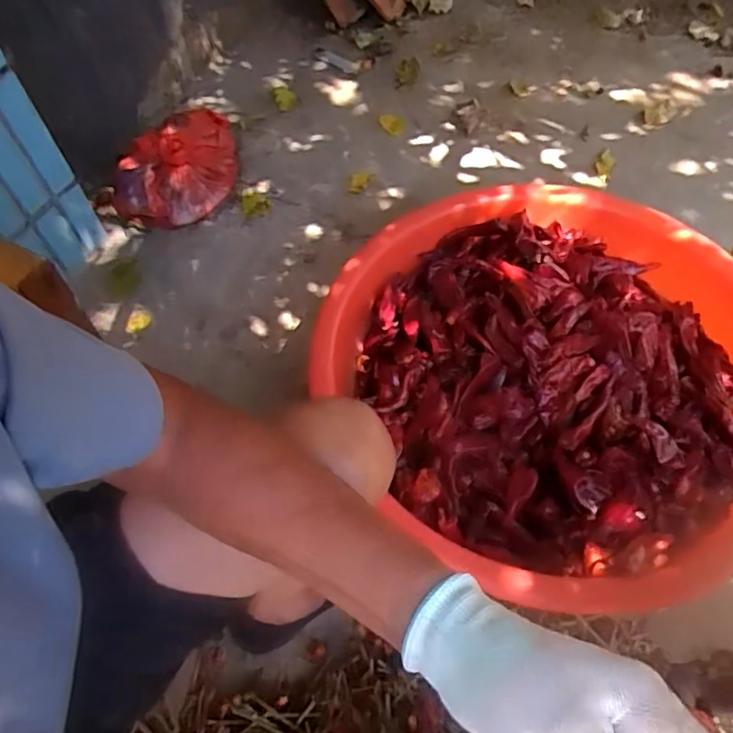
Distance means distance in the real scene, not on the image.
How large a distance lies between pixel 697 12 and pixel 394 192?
878 mm

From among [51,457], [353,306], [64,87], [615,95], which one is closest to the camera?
[51,457]

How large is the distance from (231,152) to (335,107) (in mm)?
276

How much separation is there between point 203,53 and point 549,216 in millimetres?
908

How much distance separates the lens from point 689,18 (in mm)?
1352

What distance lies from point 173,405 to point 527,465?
18.94 inches

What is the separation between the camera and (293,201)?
1167mm

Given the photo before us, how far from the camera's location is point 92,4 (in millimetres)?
1122

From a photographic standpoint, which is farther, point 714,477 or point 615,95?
point 615,95

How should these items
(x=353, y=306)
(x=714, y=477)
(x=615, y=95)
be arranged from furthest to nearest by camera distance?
(x=615, y=95), (x=353, y=306), (x=714, y=477)

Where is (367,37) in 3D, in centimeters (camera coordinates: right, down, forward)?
(0.3, -77.1, 139.1)

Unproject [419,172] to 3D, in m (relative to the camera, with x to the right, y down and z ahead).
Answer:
(0.106, -0.387, 1.181)

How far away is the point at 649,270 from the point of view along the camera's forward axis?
2.777 feet

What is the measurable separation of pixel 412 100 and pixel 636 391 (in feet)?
2.942

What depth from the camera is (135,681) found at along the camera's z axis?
1.485ft

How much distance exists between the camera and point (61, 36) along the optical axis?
109.5 cm

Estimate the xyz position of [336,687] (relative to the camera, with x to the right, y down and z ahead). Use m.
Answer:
(-0.035, 0.373, 0.689)

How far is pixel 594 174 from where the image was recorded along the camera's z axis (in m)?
1.135

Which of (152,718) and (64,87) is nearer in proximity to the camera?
(152,718)

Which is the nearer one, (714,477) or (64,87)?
(714,477)

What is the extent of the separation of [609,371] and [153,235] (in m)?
0.863

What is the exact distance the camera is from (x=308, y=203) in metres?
1.168

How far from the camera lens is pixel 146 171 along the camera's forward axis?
3.650 feet
